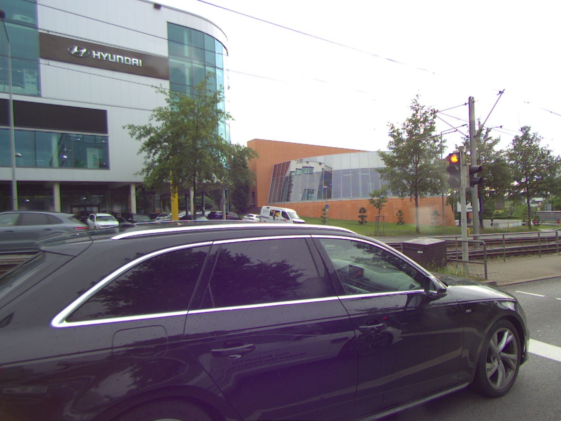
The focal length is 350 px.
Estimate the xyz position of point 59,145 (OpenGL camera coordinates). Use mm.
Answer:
(-18671, 5247, -29530)

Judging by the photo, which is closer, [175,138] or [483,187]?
[175,138]

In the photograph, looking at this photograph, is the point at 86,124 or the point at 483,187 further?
the point at 483,187

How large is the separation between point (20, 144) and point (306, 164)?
3903cm

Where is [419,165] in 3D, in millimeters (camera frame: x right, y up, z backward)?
(14791, 4574, -36357)

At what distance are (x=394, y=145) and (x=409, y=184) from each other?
224 inches

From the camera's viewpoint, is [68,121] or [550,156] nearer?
[68,121]

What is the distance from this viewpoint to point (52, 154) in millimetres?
29239

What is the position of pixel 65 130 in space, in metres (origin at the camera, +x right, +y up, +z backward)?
(-18.25, 6.52, -29.73)

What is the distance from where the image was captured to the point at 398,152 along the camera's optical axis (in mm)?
38516

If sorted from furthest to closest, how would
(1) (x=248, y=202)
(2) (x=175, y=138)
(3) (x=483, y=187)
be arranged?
1. (1) (x=248, y=202)
2. (3) (x=483, y=187)
3. (2) (x=175, y=138)

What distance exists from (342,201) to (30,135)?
129 ft

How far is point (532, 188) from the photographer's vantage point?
148 ft

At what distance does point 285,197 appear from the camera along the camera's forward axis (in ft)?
196

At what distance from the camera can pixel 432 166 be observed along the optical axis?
33903 mm

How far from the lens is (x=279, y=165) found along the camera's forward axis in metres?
63.0

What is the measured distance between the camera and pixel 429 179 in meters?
35.2

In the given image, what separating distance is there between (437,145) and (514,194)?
2180 cm

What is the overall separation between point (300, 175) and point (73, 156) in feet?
132

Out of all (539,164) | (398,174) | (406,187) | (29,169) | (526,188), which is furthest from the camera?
(539,164)

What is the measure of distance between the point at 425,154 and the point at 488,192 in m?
12.6

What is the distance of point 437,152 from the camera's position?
3632 cm

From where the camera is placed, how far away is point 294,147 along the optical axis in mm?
68575
